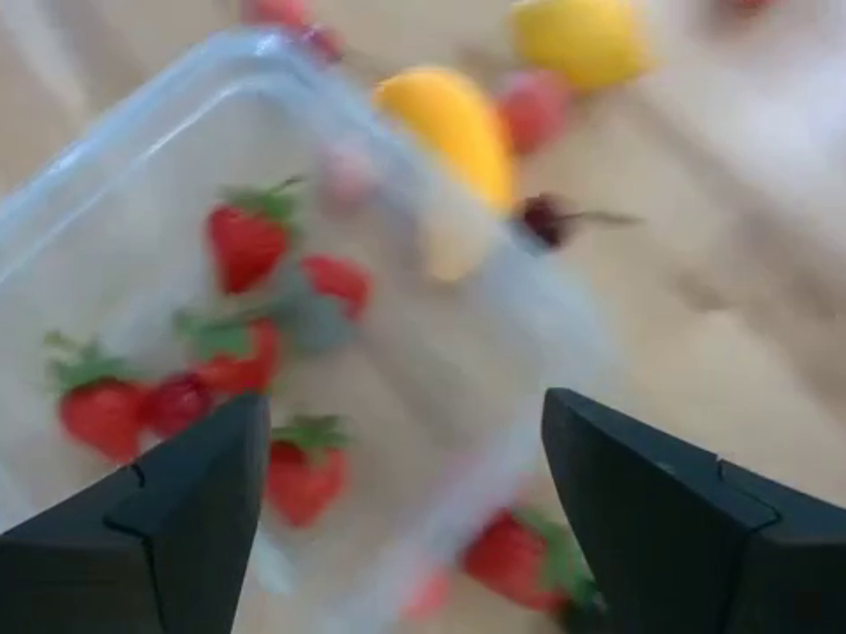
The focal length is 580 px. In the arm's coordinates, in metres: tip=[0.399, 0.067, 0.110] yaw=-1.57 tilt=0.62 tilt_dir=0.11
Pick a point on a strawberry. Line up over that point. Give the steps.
Strawberry: pixel (305, 483)
Spot straight below the gripper: (418, 442)
Offset right in the picture ≈ -0.039 m
Offset up in the picture ≈ -0.015 m
Picture right, in the arm's axes = (cos(yaw), sin(yaw)) = (cos(-1.57), sin(-1.57)) = (0.001, -1.000)
Picture up, in the arm's axes = (-sin(yaw), cos(yaw)) = (1.000, 0.001)
Move = offset right * picture right + offset up * picture up = -0.039 * (0.001, -1.000) + (-0.015) * (1.000, 0.001) = (-0.015, 0.039) m
Goal = tip + move = (0.399, 0.067) + (-0.015, 0.039) = (0.384, 0.106) m
Distance to move = sqrt((-0.015)^2 + 0.039^2) = 0.042 m
Already lined up (within 0.02 m)? 0.042 >= 0.02, so no
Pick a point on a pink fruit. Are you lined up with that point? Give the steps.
Pink fruit: pixel (533, 95)
Spot straight below the gripper: (418, 442)
Offset right in the picture ≈ 0.050 m
Offset up in the picture ≈ 0.141 m
Picture right, in the arm's axes = (cos(yaw), sin(yaw)) = (cos(-1.57), sin(-1.57)) = (0.001, -1.000)
Picture up, in the arm's axes = (-sin(yaw), cos(yaw)) = (1.000, 0.001)
Move = offset right * picture right + offset up * picture up = 0.050 * (0.001, -1.000) + 0.141 * (1.000, 0.001) = (0.141, -0.050) m
Goal = tip + move = (0.399, 0.067) + (0.141, -0.050) = (0.540, 0.017) m
Distance to move = sqrt(0.141^2 + (-0.050)^2) = 0.150 m
Lined up (within 0.02 m)? 0.150 >= 0.02, so no
